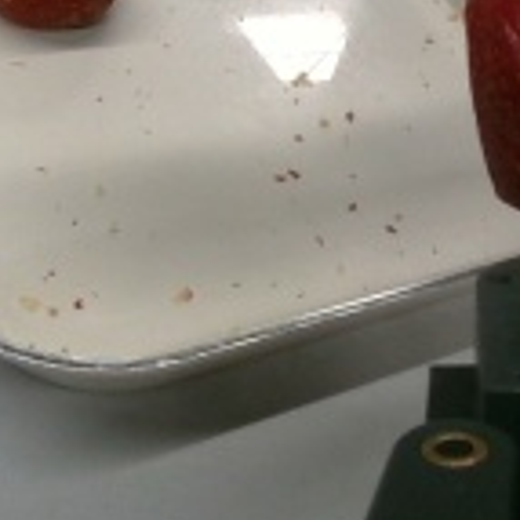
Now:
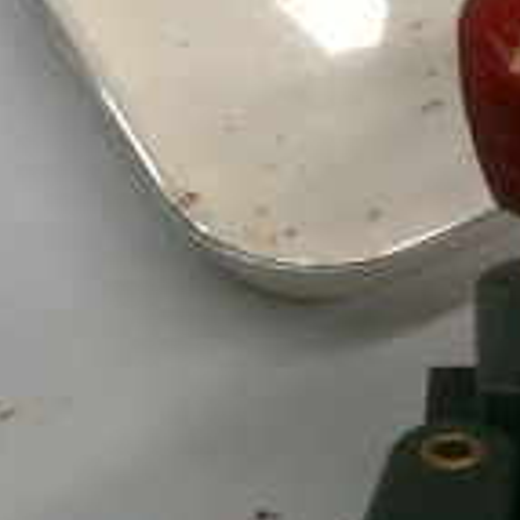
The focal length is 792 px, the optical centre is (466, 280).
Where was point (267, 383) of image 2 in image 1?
out of view
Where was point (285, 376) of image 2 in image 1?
[23, 483]
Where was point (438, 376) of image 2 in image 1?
on the gripper
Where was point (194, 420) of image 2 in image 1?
out of view
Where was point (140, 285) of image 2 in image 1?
out of view
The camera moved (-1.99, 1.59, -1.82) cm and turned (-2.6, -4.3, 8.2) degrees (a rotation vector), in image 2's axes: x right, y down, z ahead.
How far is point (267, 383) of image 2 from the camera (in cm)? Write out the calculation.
Match in image 1: out of view, so can't triangulate
Depth ≈ 13.8 cm
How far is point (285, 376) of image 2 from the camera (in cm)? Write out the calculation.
Match in image 1: (23, 483)
Lens distortion: small
Corrected for the turn = (23, 483) rotated by (2.6, 4.3, -8.2) degrees = (131, 492)
Disparity in x = 131 − 285 = -154 px
Pixels from centre = 131 − 466 = -335 px
Depth = (focal length × move right − pixels from centre × move ahead) / disparity = (792 × (-1.99) − (-335) × (-1.82)) / (-154) = (-1576.08 − 609.7) / (-154) = -2185.78 / (-154) = 14.2 cm
